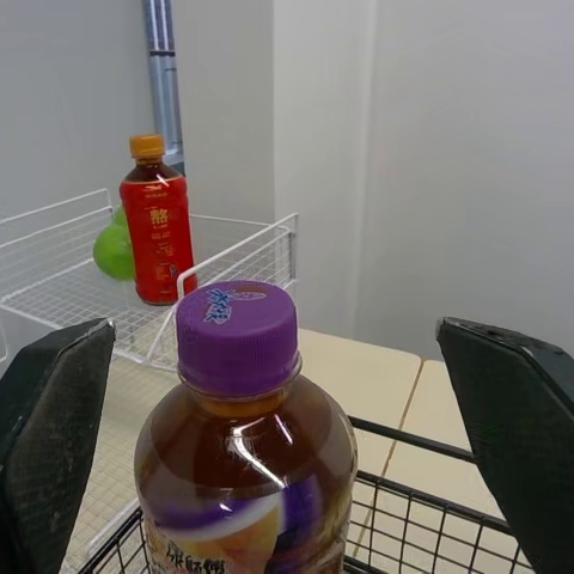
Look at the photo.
Operator: I'd like to know which is nearer the camera: the cap located at (237, 325) or the red bottle located at (154, 191).
Robot: Weighing the cap located at (237, 325) against the red bottle located at (154, 191) for camera distance, the nearer is the cap.
Operator: The cap located at (237, 325) width (cm)?
Robot: The cap located at (237, 325) has a width of 2.5 centimetres.
Operator: The purple-capped bottle located at (248, 455) and the cap located at (237, 325): distance (cm)?
Robot: The actual distance between the purple-capped bottle located at (248, 455) and the cap located at (237, 325) is close to 2.8 centimetres.
Operator: Tell me how far into the scene the purple-capped bottle located at (248, 455) sits, measured from the camera. Answer in cm.
Robot: From where the picture was taken, the purple-capped bottle located at (248, 455) is about 9.9 centimetres away.
